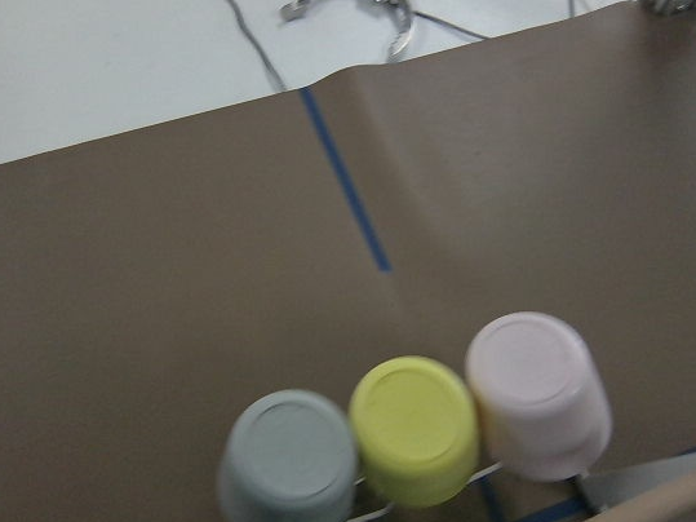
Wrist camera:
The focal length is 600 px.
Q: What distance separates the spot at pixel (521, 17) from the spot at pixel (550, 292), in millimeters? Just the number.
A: 396
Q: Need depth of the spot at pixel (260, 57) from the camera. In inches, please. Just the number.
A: 27.7
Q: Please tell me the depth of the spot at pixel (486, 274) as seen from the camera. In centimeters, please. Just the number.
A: 48.3
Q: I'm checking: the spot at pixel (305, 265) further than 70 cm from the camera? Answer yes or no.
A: no
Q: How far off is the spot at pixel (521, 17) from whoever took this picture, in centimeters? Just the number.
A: 71.3
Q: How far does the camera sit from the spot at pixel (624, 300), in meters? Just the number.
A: 0.478
